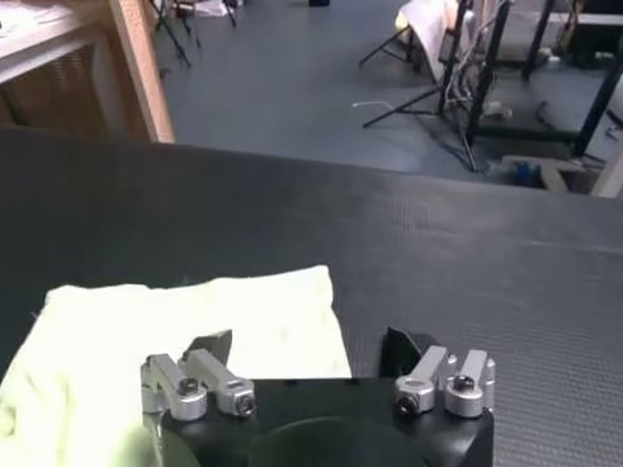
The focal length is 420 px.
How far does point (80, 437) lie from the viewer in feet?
0.581

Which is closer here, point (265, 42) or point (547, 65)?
point (547, 65)

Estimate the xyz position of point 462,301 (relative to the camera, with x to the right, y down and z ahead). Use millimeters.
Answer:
(88, 40, 247)

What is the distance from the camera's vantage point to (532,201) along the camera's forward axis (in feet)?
1.062

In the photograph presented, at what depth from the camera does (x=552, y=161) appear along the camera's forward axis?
6.183 feet

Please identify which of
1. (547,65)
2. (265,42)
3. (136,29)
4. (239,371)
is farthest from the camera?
(265,42)

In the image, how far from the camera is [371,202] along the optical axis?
1.048 ft

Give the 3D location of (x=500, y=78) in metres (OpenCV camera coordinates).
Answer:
(1.208, -0.994, 2.738)

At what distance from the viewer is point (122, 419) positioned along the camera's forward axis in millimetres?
186

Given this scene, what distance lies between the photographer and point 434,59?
2628 mm

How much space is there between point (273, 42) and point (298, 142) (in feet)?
5.759

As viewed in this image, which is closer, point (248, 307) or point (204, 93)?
point (248, 307)

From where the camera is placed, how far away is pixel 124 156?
36.9 cm

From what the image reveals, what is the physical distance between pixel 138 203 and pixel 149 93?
0.713m

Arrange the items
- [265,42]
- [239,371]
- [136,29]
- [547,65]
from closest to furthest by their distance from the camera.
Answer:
1. [239,371]
2. [136,29]
3. [547,65]
4. [265,42]

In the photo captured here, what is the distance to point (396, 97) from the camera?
2531 millimetres

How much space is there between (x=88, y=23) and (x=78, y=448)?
3.080 ft

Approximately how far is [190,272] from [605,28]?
361.9 centimetres

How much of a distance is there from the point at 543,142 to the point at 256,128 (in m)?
1.425

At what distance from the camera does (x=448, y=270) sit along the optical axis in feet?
0.872

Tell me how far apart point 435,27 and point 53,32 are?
95.27 inches

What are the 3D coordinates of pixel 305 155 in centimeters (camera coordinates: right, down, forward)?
(-3.3, -36.9, 199.3)
